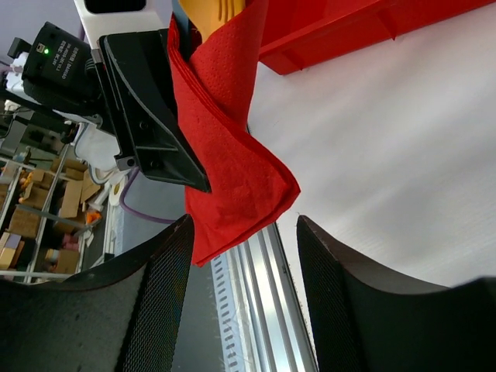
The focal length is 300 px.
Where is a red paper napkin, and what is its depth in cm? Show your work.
Location: (253, 187)
Endpoints: (220, 29), (247, 237)
Apparent span = √((247 − 220)² + (237 − 29)²) = 210 px
Actual span ≈ 10.6 cm
Depth = focal length × actual span ÷ apparent span = 300 × 10.6 ÷ 210 = 15.1 cm
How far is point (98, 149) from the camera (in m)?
0.822
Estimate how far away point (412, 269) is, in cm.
27.9
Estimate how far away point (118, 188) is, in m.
0.903
